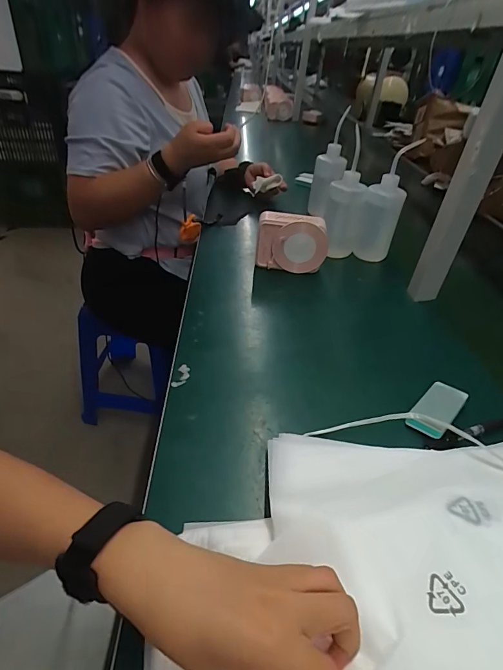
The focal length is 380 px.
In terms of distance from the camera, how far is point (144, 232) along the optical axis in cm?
88.9

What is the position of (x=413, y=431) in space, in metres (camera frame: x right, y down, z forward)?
(0.186, 0.110, 0.436)

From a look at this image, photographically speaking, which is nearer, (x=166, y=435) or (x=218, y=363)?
(x=166, y=435)

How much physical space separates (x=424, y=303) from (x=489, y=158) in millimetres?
247

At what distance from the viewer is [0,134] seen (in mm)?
1991

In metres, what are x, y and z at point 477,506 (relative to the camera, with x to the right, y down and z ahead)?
(0.190, 0.144, 0.320)

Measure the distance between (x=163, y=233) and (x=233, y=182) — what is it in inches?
12.24

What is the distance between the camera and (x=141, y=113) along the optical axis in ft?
2.551

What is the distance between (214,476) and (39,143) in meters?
2.202

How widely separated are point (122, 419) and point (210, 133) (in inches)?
36.34

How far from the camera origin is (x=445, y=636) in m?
0.242

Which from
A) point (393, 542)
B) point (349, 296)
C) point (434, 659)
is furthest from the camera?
point (349, 296)

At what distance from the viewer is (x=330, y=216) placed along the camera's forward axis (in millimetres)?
753

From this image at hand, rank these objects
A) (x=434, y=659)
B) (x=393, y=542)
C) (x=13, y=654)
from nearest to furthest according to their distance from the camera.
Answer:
1. (x=434, y=659)
2. (x=393, y=542)
3. (x=13, y=654)

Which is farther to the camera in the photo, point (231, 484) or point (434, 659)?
point (231, 484)

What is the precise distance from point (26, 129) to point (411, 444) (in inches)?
90.67

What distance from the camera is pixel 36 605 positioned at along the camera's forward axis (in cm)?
38.9

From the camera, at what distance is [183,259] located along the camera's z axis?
0.960m

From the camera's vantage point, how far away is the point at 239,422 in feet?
1.444

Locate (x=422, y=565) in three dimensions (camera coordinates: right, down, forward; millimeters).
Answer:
(122, 165, 272)

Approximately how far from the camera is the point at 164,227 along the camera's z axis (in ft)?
2.936

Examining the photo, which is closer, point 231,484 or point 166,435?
point 231,484

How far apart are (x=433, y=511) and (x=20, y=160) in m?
2.481
